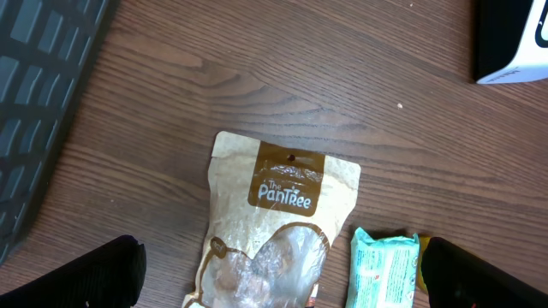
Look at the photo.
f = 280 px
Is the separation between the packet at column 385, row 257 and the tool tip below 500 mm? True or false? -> True
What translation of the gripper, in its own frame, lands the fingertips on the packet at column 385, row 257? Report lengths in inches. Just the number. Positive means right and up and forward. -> [4.6, -6.0, 5.6]
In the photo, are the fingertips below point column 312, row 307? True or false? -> False
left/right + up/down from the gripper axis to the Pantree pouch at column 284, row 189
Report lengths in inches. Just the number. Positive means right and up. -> [0.4, -3.0]
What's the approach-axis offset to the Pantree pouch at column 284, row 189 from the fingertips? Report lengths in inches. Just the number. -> 6.2
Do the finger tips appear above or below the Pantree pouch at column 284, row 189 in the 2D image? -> Below
